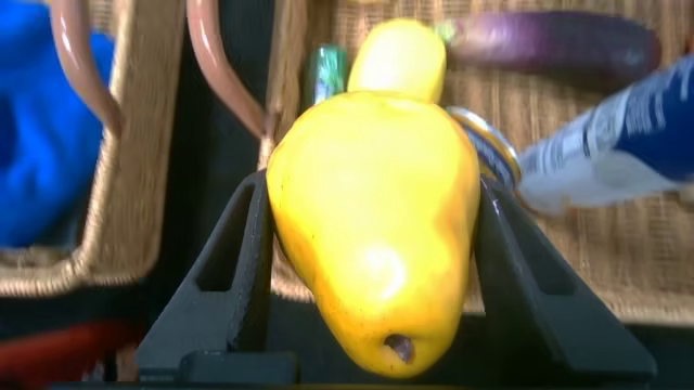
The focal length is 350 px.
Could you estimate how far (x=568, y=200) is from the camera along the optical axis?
0.20 meters

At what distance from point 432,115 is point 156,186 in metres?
0.22

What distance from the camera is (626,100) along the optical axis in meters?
0.15

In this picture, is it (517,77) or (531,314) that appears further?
(517,77)

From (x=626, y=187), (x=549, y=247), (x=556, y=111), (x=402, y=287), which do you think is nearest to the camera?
(x=402, y=287)

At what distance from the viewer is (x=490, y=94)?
26.3cm

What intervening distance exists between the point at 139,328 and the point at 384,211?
0.24 metres

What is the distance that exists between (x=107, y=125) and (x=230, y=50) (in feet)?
0.41

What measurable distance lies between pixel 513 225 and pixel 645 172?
0.09 metres

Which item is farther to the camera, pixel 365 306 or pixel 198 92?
pixel 198 92

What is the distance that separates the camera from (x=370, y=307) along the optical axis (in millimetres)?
77

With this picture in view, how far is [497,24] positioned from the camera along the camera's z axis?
23.3 cm

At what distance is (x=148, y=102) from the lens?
9.33 inches

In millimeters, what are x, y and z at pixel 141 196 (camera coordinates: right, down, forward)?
(-135, -1, 233)

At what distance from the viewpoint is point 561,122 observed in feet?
0.85

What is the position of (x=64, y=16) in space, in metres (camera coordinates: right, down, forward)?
(-0.120, -0.078, 0.149)

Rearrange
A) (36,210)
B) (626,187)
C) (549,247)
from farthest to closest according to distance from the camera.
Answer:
(36,210) → (626,187) → (549,247)

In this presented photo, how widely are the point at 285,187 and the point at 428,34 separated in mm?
162

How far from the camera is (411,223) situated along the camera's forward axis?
8.3 cm

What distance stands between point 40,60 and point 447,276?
0.29m

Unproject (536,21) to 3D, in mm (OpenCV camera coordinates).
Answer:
(127, -117, 230)

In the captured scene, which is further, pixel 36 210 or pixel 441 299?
pixel 36 210

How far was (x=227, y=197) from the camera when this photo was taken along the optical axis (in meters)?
0.26
